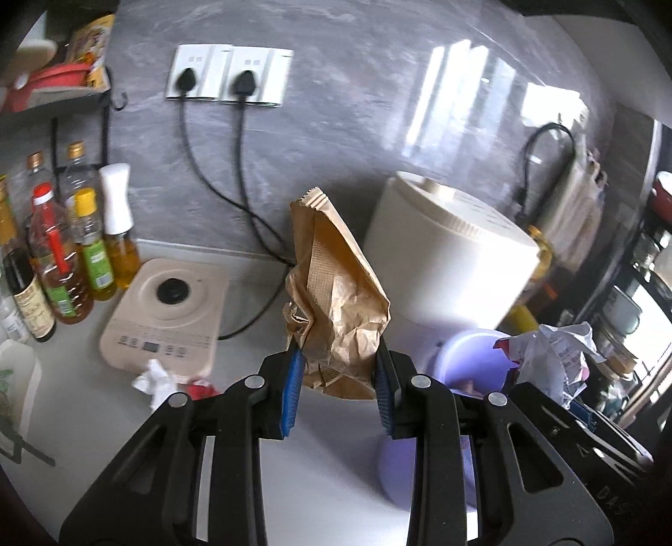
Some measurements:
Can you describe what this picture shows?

A black two-fingered gripper holds a crumpled brown paper bag above a kitchen counter, with bottles, a flat beige appliance, a white lidded container and a purple bin around it.

How far is the point at 364,67 from me, looking through this camera? (Unit: centimetres) Number only.

28.7

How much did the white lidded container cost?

Can't tell from the photo.

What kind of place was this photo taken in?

It looks like a kitchen with a grey marbled wall.

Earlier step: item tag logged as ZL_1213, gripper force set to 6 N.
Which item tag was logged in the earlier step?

The logged item tag was ZL_1213.

